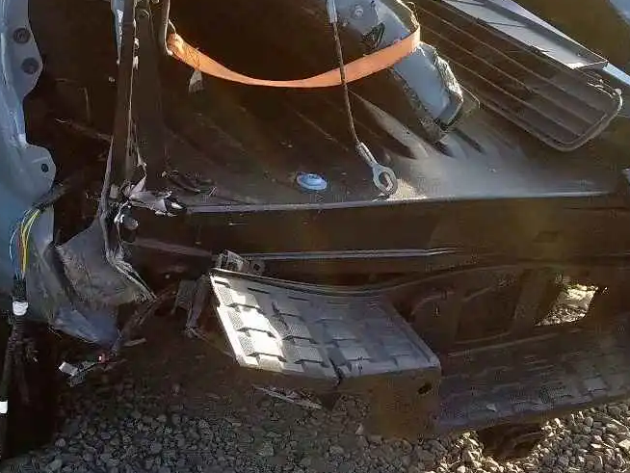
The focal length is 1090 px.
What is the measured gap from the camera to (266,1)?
236 cm

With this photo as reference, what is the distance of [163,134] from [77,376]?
1.74 feet

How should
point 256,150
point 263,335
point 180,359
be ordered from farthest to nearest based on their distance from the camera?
1. point 180,359
2. point 256,150
3. point 263,335

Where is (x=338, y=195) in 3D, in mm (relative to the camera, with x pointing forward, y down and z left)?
(2221, -85, -46)

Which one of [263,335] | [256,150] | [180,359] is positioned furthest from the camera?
[180,359]

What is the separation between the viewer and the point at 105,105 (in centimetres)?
226

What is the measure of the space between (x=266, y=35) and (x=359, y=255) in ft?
1.96

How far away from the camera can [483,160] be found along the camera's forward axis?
249 cm

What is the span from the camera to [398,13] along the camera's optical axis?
2.34 metres

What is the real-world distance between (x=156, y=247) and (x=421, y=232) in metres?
0.58

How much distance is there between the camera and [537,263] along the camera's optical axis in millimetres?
2429

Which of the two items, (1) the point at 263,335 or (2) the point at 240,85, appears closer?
(1) the point at 263,335

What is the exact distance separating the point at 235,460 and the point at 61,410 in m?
0.46

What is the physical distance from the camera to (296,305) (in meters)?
2.14

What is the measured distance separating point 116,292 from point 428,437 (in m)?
0.72

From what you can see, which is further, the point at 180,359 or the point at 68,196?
the point at 180,359

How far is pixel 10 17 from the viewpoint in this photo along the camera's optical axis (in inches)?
79.1

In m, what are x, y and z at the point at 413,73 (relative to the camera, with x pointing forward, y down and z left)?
(2.36, -0.35, -0.21)

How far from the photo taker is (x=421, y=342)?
7.16ft

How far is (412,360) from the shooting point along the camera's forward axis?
210 cm

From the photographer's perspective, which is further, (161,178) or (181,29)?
(181,29)

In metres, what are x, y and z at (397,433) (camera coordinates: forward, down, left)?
(2.22, 0.38, -0.16)

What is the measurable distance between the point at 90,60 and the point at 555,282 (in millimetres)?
1166
